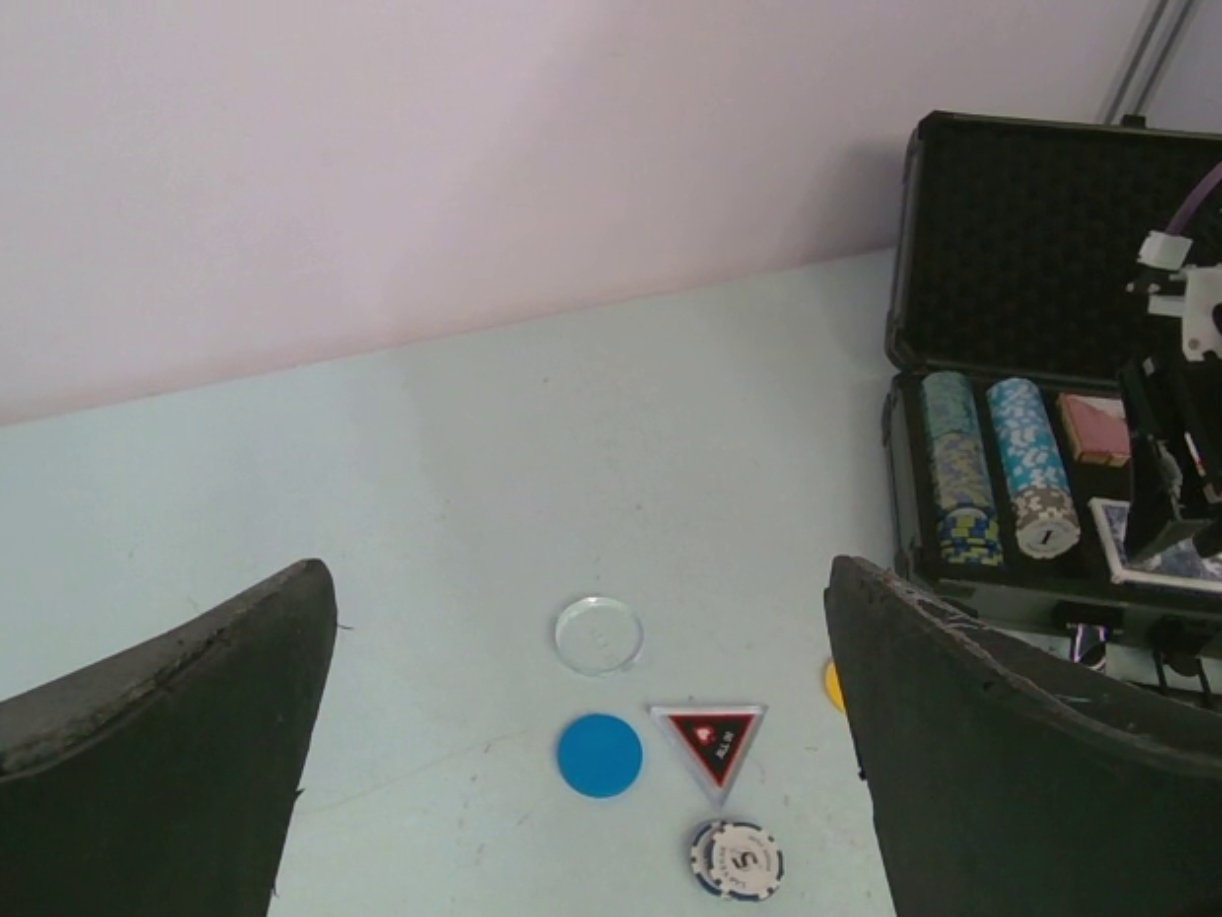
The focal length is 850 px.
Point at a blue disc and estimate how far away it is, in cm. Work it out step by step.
Position in the image: (598, 754)
Endpoints: (556, 756), (641, 756)
Size in the image = 641 - 556 = 85 px
Real size ~ 5.0 cm
Depth = focal length * real size / size in the image = 850 * 5.0 / 85 = 50.0 cm
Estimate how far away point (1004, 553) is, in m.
0.541
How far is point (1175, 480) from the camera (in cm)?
44.0
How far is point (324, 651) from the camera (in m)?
0.144
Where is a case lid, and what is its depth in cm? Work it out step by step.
Position in the image: (1039, 198)
Endpoints: (1052, 377), (1072, 125)
Size in the image = sqrt((1072 - 1052)**2 + (377 - 125)**2) = 253 px
Real size ~ 19.7 cm
Depth = focal length * real size / size in the image = 850 * 19.7 / 253 = 66.2 cm
